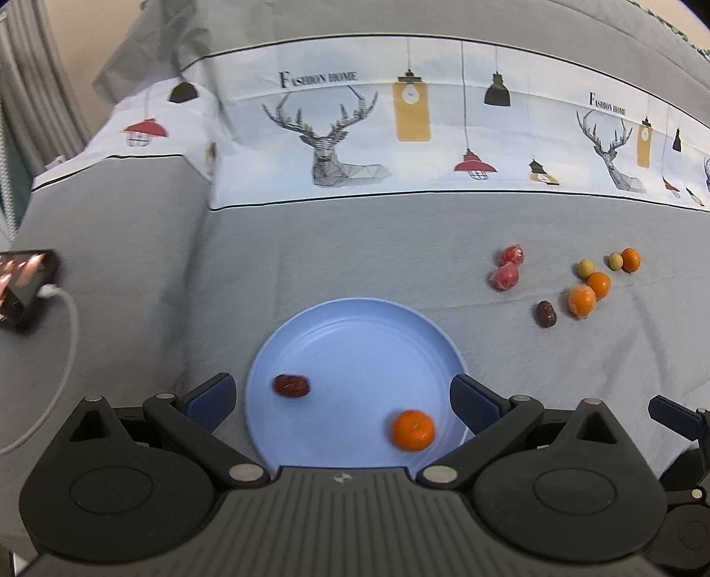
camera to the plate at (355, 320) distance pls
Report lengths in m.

Roughly 0.327 metres from the viewpoint.

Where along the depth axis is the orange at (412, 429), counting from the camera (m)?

Its depth is about 0.246 metres.

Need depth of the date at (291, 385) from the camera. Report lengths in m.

Maybe 0.280 metres.

